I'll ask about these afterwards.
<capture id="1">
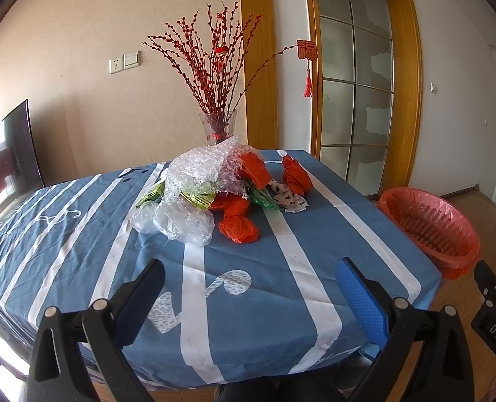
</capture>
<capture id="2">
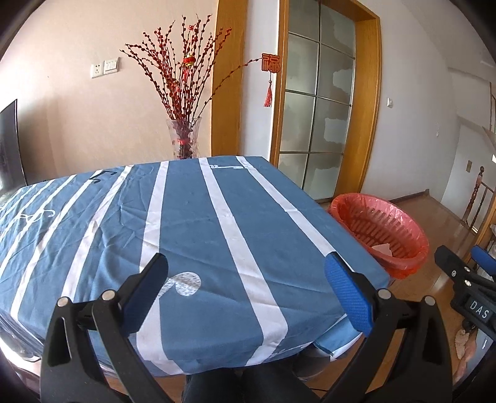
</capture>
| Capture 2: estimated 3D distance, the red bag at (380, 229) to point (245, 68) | 96.7 centimeters |
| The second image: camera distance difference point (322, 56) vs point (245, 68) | 29.7 centimeters |
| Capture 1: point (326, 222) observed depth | 31.7 centimeters |
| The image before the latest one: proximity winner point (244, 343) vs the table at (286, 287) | point (244, 343) |
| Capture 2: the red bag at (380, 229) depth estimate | 47.4 centimeters |
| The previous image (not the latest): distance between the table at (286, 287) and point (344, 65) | 155.9 centimeters |
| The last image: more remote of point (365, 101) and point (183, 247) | point (365, 101) |
